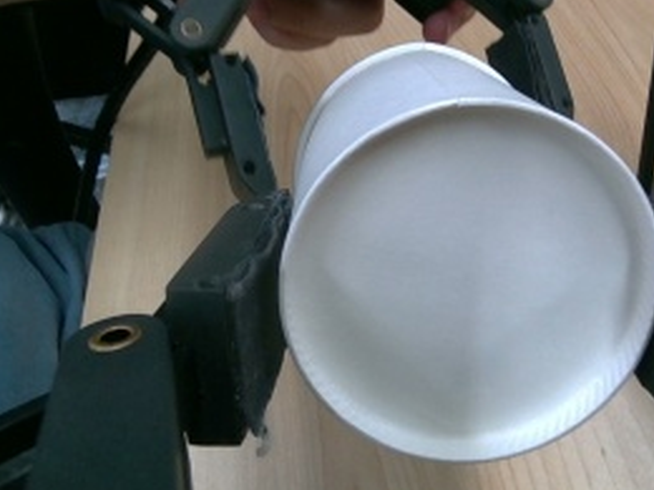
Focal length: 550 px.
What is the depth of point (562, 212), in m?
0.077
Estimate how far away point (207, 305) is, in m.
0.067
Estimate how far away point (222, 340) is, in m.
0.068
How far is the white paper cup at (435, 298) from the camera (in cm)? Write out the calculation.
Actual size ≈ 5.3 cm
Opposite edges: (354, 426), (554, 113)
Size in pixels = √((554 - 354)² + (426 - 113)²) = 371 px
Distance = focal length × actual size / size in pixels = 550 × 5.3 / 371 = 7.9 cm
